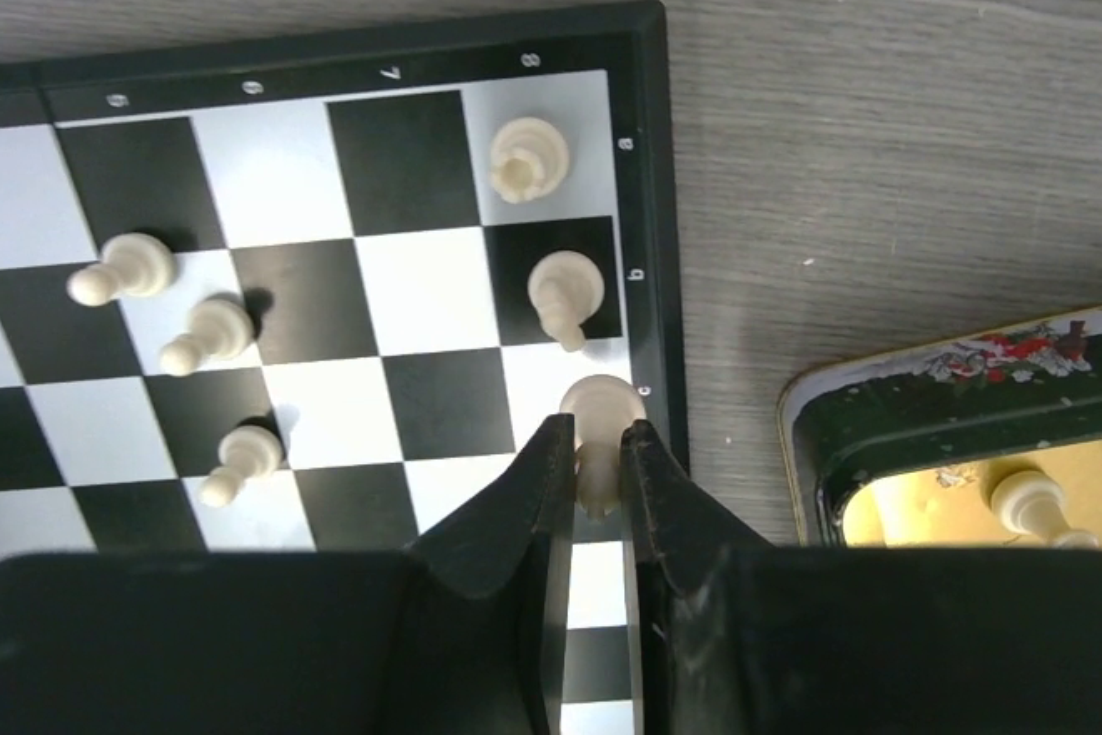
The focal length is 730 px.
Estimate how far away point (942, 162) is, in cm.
18.4
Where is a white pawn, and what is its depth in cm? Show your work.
Position in the image: (217, 338)
Edges: (161, 351), (247, 318)
Size in the image = √((247 - 161)² + (351 - 318)²) = 92 px
Actual size ≈ 2.1 cm
Distance from the camera = focal length · actual size / size in the image = 730 · 2.1 / 92 = 16.7 cm
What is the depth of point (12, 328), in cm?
18.4
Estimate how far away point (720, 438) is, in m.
0.21
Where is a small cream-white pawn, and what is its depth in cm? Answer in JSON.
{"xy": [132, 271], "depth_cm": 16.7}
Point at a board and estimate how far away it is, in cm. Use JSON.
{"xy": [286, 154], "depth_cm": 16.8}
